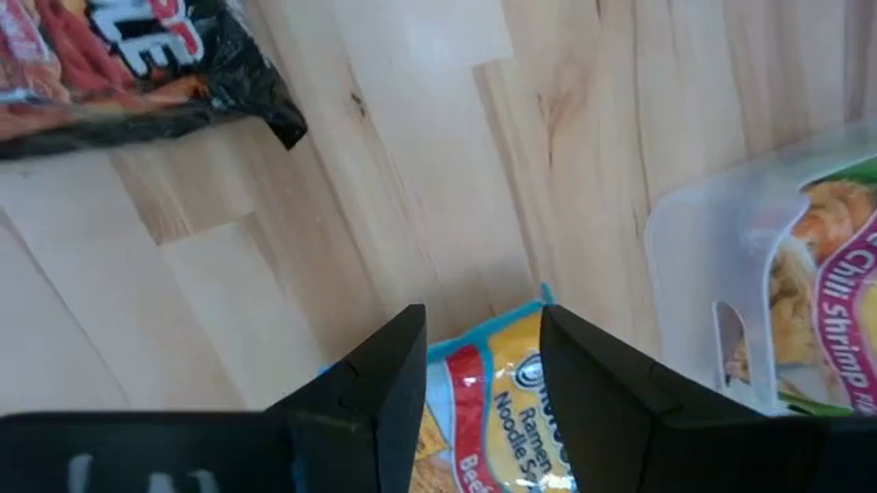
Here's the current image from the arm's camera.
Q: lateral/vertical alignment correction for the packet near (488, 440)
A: right 0.4 inches / down 4.0 inches
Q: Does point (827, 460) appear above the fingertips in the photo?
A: no
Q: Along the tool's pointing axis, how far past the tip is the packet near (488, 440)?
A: 2.7 inches
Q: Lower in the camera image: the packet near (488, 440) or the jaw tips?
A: the packet near (488, 440)
